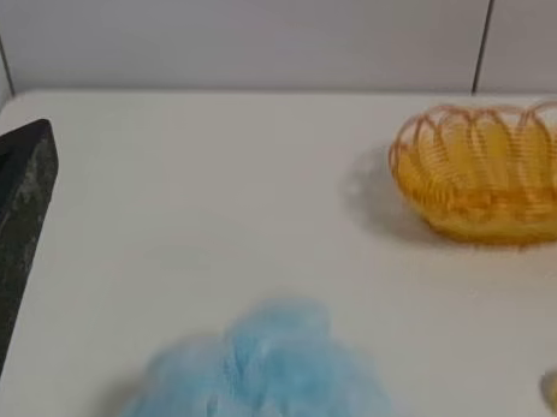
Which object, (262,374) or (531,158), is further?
(531,158)

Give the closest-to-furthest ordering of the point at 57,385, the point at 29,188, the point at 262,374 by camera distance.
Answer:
the point at 29,188, the point at 262,374, the point at 57,385

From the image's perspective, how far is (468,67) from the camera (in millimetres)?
651

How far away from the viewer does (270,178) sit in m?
0.59

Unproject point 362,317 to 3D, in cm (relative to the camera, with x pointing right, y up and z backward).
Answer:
(5.3, -6.8, -49.5)

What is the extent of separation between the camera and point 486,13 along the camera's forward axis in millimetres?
615

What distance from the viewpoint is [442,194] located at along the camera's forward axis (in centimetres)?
53.8

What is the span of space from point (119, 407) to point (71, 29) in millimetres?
329

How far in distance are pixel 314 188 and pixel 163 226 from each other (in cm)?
11.6

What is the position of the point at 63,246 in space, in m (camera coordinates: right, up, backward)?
(-0.150, -0.026, -0.542)

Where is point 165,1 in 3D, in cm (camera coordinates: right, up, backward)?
(-9.1, 16.6, -61.4)

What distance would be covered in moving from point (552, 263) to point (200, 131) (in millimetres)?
286

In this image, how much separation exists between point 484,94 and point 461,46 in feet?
0.17

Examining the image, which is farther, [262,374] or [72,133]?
[72,133]

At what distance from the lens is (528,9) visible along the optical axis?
2.004 feet

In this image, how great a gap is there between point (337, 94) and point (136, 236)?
22.3 cm

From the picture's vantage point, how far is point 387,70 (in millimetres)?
655

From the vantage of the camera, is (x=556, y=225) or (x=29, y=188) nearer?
(x=29, y=188)

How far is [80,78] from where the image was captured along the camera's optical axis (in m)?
0.67

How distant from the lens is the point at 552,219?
0.53 meters

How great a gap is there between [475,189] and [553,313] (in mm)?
101

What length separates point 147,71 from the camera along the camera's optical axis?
661mm

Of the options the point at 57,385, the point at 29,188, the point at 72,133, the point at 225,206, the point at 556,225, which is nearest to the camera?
the point at 29,188
